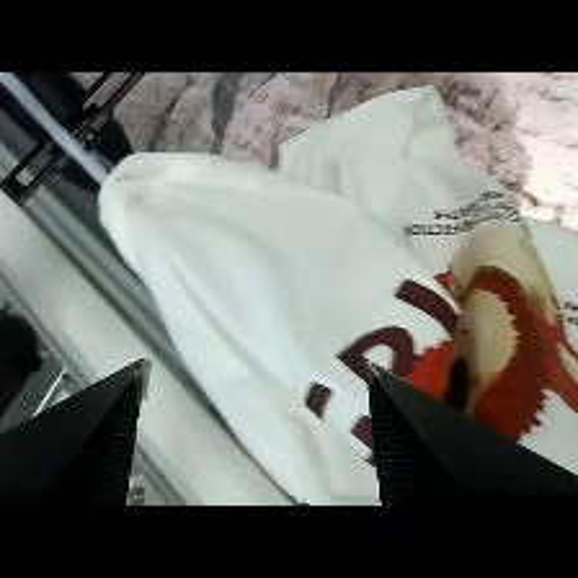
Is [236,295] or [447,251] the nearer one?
[236,295]

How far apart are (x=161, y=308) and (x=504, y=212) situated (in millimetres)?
252

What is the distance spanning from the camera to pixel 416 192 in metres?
0.473

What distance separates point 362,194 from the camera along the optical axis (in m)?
0.483

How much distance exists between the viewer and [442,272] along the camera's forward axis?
17.94 inches

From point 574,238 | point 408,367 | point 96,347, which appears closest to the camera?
point 408,367

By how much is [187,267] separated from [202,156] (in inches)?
2.96

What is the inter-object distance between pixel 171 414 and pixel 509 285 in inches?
13.57

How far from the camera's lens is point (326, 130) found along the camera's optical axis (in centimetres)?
51.1

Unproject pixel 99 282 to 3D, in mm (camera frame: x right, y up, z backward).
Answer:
(-171, 42, -670)

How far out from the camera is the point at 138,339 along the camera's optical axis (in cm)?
62.5

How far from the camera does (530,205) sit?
473 mm

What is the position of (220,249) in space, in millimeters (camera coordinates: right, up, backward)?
(-15, 36, -303)

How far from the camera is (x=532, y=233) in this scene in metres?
0.433

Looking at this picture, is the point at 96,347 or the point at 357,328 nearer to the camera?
the point at 357,328

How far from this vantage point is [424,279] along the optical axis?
289 mm

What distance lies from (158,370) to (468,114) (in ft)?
1.223

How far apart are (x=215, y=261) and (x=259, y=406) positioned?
77 millimetres

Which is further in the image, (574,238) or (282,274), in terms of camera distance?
(574,238)

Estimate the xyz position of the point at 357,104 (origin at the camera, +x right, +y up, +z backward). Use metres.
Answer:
(0.100, 0.200, -0.549)

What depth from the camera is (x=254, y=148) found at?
0.595 meters

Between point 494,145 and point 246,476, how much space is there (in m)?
0.354

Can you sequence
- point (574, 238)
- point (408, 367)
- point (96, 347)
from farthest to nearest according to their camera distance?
point (96, 347) > point (574, 238) > point (408, 367)
